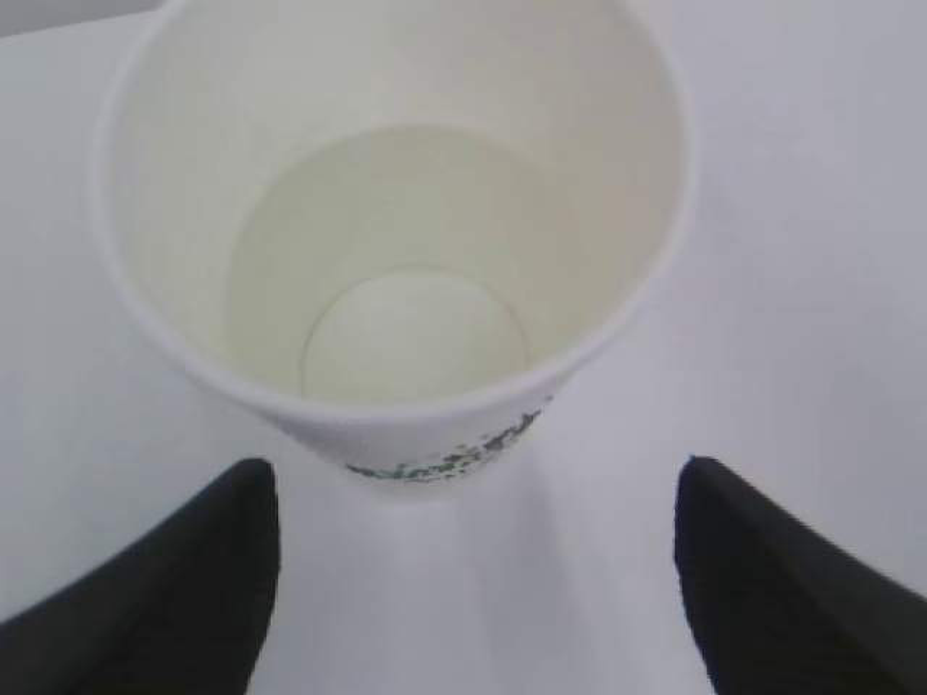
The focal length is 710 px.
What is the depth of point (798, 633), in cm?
7.9
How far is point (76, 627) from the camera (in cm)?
7.2
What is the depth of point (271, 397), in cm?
8.3
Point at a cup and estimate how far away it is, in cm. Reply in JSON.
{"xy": [484, 155], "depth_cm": 15.8}
